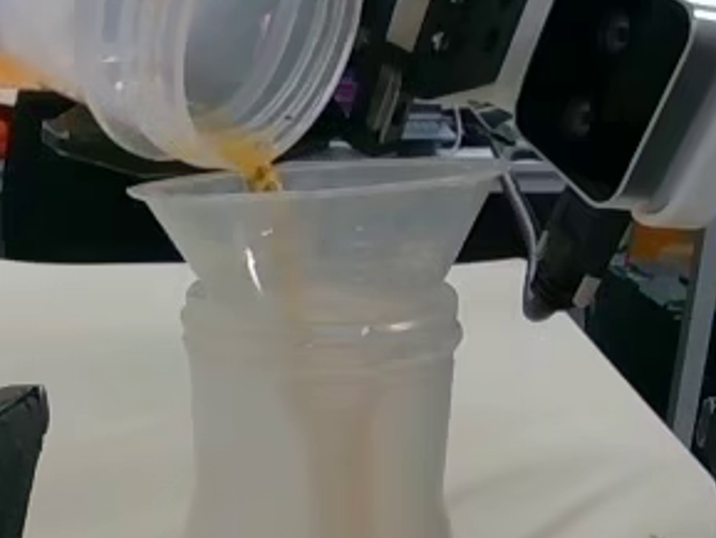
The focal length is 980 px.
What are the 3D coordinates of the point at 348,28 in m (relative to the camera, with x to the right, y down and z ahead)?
(-0.002, -0.038, 0.158)

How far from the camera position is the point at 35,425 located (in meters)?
0.096

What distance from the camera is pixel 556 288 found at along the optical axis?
0.816 feet

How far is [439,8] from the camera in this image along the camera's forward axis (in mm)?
182

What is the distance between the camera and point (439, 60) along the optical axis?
18.8cm

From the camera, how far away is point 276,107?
0.152 m

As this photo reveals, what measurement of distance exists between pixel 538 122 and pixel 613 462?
227 millimetres

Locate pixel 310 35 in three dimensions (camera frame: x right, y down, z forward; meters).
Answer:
(-0.007, -0.035, 0.152)

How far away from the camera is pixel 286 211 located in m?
0.138

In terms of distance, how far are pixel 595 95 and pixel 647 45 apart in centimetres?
1.5

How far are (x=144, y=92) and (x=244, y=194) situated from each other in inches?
0.77

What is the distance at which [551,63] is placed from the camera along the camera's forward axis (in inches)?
8.17

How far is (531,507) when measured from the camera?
1.170ft

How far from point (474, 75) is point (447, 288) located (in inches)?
2.23

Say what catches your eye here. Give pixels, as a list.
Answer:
- funnel (308, 231)
